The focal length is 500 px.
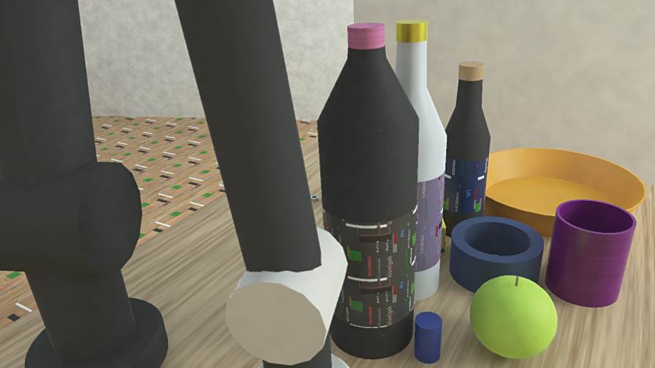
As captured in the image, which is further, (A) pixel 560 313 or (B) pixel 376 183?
(A) pixel 560 313

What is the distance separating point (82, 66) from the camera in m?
0.41

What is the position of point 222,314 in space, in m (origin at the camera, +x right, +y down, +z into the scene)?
(-0.118, 0.147, 0.566)

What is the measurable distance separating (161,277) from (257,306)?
34.0cm

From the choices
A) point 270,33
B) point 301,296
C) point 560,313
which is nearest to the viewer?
point 270,33

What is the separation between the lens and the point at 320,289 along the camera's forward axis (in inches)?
13.63

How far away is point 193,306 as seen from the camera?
22.90 inches

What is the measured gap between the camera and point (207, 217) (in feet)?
2.54

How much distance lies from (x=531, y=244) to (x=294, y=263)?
0.35 m

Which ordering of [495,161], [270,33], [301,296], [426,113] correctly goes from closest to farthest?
[270,33] → [301,296] → [426,113] → [495,161]

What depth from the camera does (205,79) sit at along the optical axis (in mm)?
293

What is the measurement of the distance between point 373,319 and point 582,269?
0.779 feet

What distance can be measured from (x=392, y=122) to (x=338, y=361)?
0.22 m

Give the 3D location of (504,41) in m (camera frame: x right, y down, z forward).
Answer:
(0.352, -0.285, 1.001)

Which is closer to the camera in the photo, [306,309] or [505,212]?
[306,309]

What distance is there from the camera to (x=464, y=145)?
24.60 inches

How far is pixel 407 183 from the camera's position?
42.5cm

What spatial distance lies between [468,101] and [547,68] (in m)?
0.46

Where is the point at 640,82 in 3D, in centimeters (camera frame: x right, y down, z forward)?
(56.7, -18.5, 91.0)

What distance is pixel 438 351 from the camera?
483 millimetres

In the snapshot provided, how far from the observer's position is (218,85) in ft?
0.95

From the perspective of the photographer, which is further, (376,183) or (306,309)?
(376,183)

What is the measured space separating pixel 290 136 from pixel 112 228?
206 millimetres
